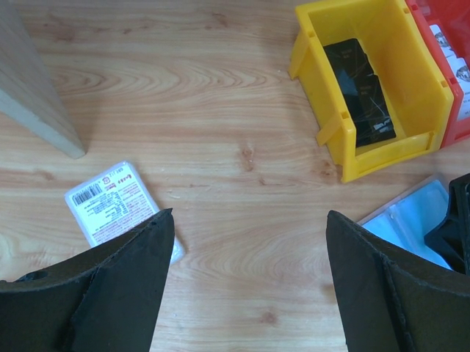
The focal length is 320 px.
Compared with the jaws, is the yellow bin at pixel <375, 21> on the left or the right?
right

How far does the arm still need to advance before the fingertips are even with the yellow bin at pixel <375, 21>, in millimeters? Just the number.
289

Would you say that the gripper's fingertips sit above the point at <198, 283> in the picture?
yes

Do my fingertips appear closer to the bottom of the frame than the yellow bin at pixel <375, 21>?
yes

